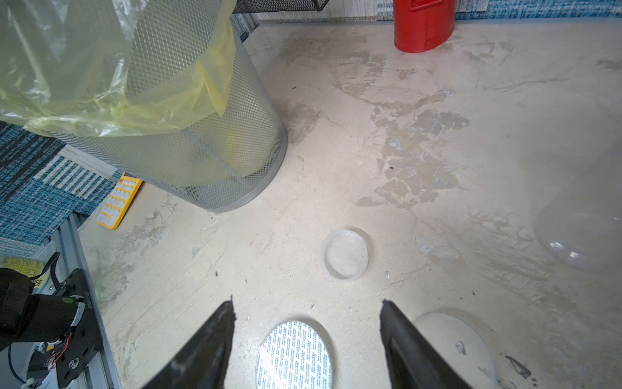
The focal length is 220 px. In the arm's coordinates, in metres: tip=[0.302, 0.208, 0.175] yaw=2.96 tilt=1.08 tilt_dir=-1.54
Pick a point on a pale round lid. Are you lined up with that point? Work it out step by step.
Pale round lid: pixel (450, 343)
Going straight down, the gripper lands at: (366, 333)
Gap right in the image ≈ 0.071 m
Gap up in the image ≈ -0.007 m
Image right, in the arm's axes = (cos(yaw), sin(yaw)) = (cos(2.96), sin(2.96)) = (-0.984, 0.181)
Image up, in the arm's axes = (-sin(yaw), cos(yaw)) = (-0.181, -0.984)
Move = gap right × image right + gap up × image up = 0.071 × (-0.984, 0.181) + (-0.007) × (-0.181, -0.984) = (-0.069, 0.020) m
New position = tip + move = (0.302, 0.208) + (-0.069, 0.020) = (0.233, 0.228) m
Length of the move = √((-0.069)² + 0.020²) = 0.072 m
Lined up (within 0.02 m)? 0.072 ≥ 0.02, so no
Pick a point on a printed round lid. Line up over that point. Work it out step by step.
Printed round lid: pixel (294, 357)
Going straight down, the gripper lands at: (366, 333)
Gap right in the image ≈ -0.076 m
Gap up in the image ≈ -0.020 m
Image right, in the arm's axes = (cos(yaw), sin(yaw)) = (cos(2.96), sin(2.96)) = (-0.984, 0.181)
Image up, in the arm's axes = (-sin(yaw), cos(yaw)) = (-0.181, -0.984)
Move = gap right × image right + gap up × image up = -0.076 × (-0.984, 0.181) + (-0.020) × (-0.181, -0.984) = (0.078, 0.006) m
New position = tip + move = (0.302, 0.208) + (0.078, 0.006) = (0.380, 0.214) m
Length of the move = √(0.078² + 0.006²) = 0.078 m
Lined up to begin with (within 0.02 m)? 0.078 ≥ 0.02, so no
